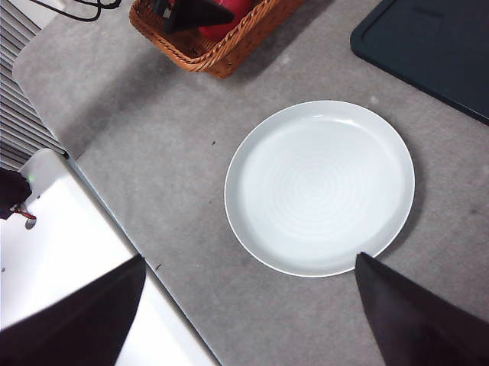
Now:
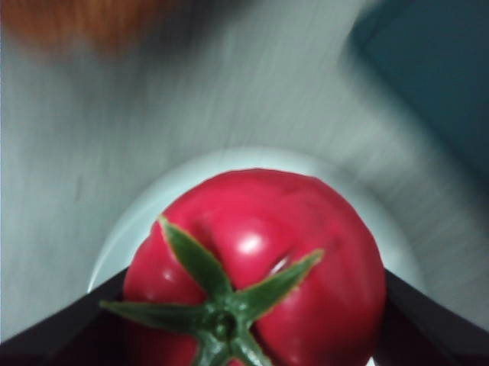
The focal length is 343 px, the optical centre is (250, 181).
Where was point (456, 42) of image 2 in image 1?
[416, 28]
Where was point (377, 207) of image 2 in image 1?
[384, 118]
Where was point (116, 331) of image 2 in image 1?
on the gripper
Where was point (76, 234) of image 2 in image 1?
[218, 164]
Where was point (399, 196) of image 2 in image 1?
[397, 110]
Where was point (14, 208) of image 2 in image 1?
[185, 158]
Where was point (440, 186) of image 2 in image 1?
[420, 101]
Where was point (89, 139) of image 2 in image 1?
[221, 118]
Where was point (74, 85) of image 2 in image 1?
[212, 95]
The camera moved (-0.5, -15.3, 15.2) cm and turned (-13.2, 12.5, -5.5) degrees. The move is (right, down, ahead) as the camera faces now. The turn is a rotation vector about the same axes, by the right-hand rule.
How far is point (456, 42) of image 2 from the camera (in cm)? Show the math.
Same point in image 1: (416, 28)
Lens distortion: small
With the camera's turn undone = (416, 28) rotated by (13.2, -12.5, 5.5) degrees = (364, -45)
Disparity in x = 364 - 456 = -92 px
Pixels from centre = 364 - 250 = 114 px
Depth = (focal length * move right - pixels from centre * move ahead) / disparity = (343 * (-0.5) - 114 * 15.2) / (-92) = (-171.5 - 1732.8) / (-92) = -1904.3 / (-92) = 20.7 cm
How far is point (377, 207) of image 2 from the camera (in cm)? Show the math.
Same point in image 1: (384, 118)
Lens distortion: small
With the camera's turn undone = (384, 118) rotated by (13.2, -12.5, 5.5) degrees = (318, 48)
Disparity in y = 48 - 207 = -159 px
Pixels from centre = 48 - 181 = -133 px
Depth = (focal length * move down - pixels from centre * move ahead) / disparity = (343 * (-15.3) - (-133) * 15.2) / (-159) = (-5247.9 - (-2021.6)) / (-159) = -3226.3 / (-159) = 20.3 cm
